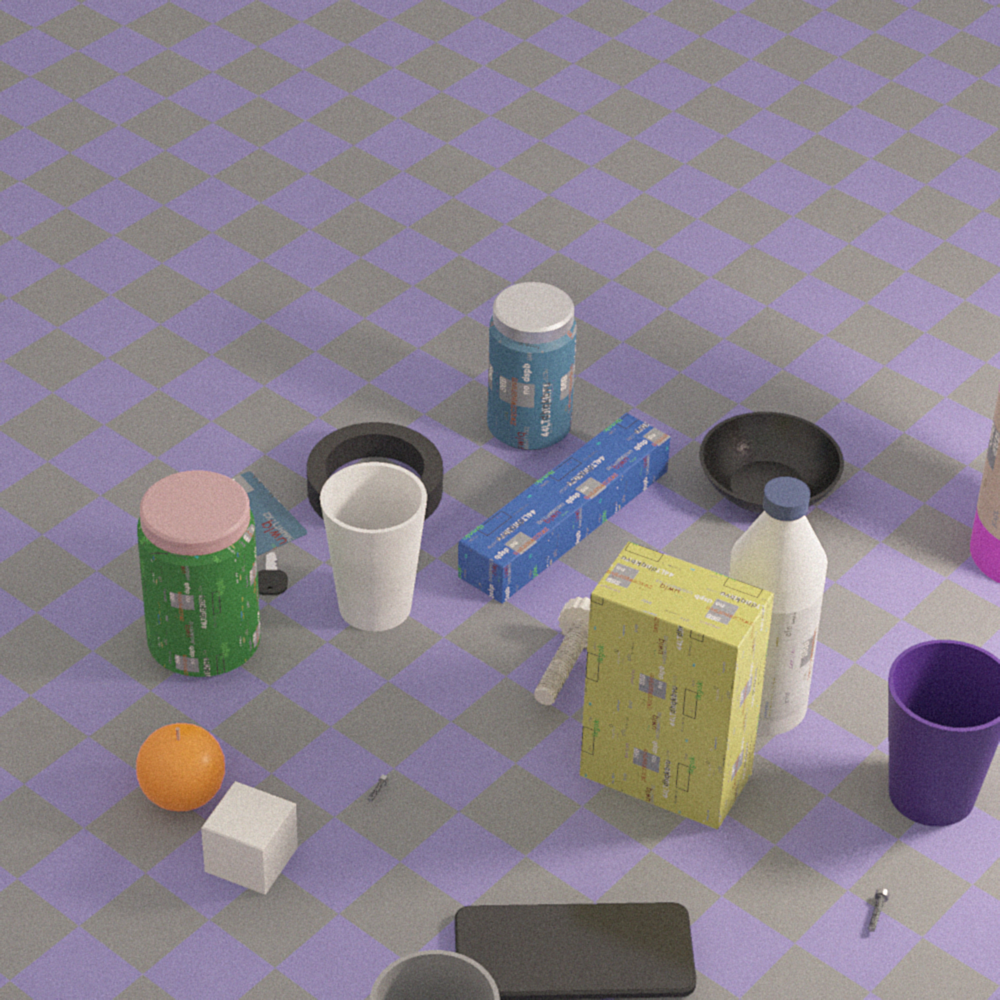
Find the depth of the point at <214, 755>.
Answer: ~181 cm
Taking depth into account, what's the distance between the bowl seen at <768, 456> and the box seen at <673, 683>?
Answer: ~39 cm
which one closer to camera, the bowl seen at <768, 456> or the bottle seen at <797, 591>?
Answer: The bottle
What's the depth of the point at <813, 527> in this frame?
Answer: ~206 cm
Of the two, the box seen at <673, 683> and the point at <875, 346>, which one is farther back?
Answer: The point at <875, 346>
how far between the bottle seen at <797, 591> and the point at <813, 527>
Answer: ~26 cm
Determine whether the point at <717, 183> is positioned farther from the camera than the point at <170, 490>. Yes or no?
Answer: Yes
